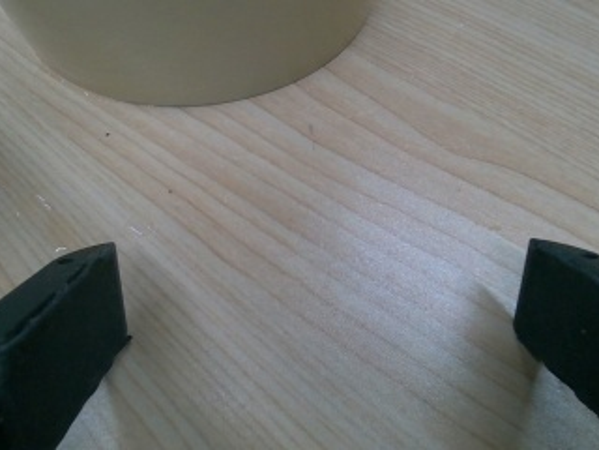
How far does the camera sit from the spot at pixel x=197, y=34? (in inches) Looks like 4.0 inches.
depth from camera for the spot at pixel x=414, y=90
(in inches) The depth is 5.2 inches.
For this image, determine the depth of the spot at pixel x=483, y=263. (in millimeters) Maybe 105 millimeters.
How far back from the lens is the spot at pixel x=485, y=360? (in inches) Depth: 3.7 inches.
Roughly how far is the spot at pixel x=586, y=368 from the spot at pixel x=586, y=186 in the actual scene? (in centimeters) approx 6.6 centimeters
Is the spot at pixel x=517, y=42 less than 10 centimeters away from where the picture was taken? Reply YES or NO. NO.
